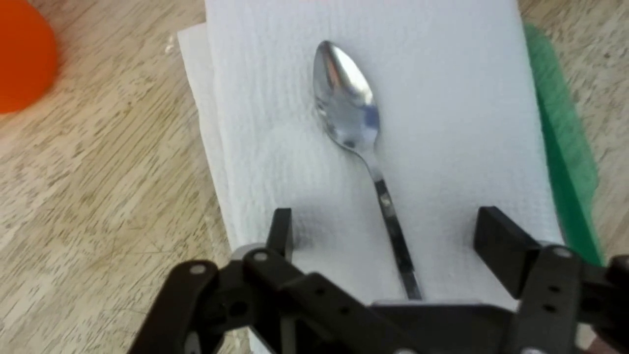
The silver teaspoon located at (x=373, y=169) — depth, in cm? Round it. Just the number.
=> 16
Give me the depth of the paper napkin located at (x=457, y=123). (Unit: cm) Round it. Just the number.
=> 17
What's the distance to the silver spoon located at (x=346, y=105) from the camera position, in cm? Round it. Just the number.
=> 16
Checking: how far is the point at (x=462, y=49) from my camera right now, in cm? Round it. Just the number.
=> 17
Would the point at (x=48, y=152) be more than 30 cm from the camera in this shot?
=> No.
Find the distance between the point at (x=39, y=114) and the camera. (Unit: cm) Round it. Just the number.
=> 18
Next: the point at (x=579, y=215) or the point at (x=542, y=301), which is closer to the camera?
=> point at (x=542, y=301)
